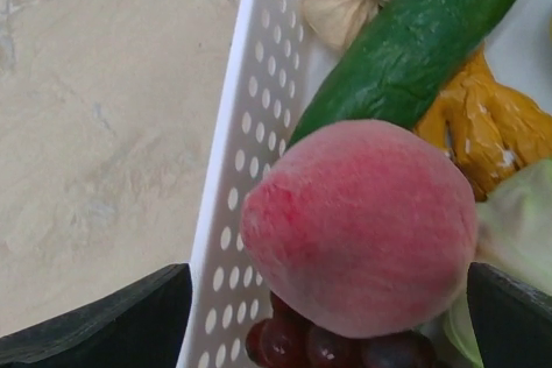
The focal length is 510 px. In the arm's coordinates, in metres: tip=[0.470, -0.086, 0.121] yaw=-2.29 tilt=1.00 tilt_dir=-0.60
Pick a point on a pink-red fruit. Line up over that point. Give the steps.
Pink-red fruit: pixel (358, 223)
Spot straight below the gripper: (327, 260)
Gap right in the image ≈ 0.011 m
Gap up in the image ≈ 0.009 m
Image right, in the arm's axes = (cos(yaw), sin(yaw)) = (cos(-2.29), sin(-2.29)) = (-0.659, -0.752)
Image up, in the arm's axes = (-sin(yaw), cos(yaw)) = (0.752, -0.659)
Move = gap right × image right + gap up × image up = 0.011 × (-0.659, -0.752) + 0.009 × (0.752, -0.659) = (0.000, -0.014) m
Target = tip + move = (0.470, -0.086) + (0.000, -0.014) = (0.470, -0.100) m
Length of the move = √(0.000² + (-0.014)²) = 0.014 m
Lined up already (within 0.02 m)? 0.014 < 0.02, so yes
